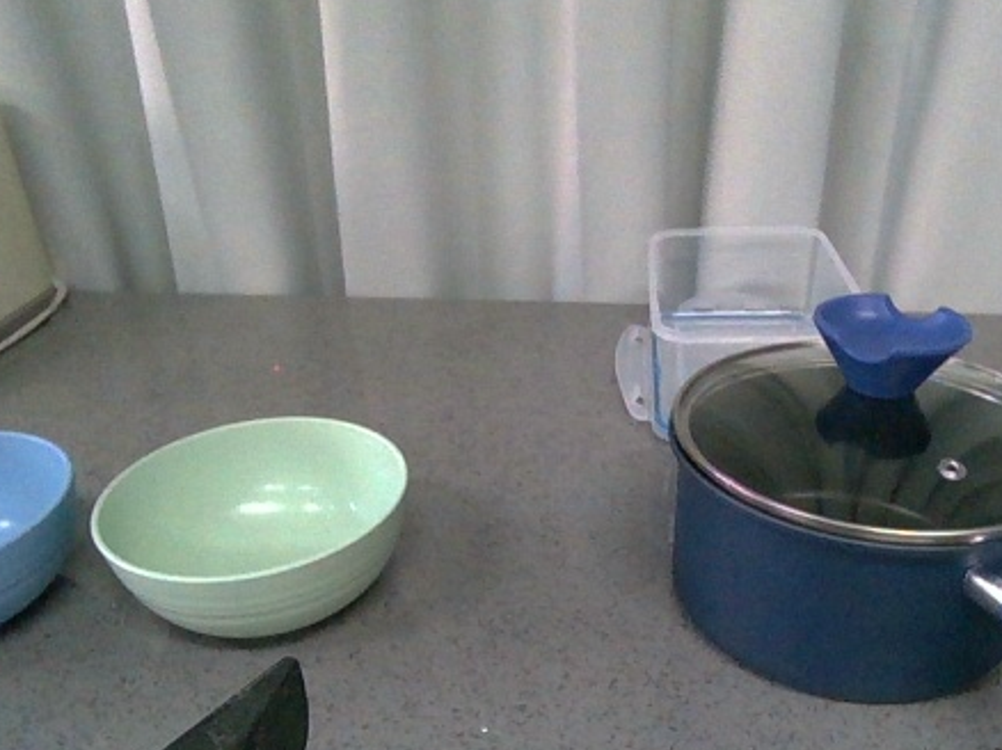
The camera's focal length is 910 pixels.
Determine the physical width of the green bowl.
12.9 cm
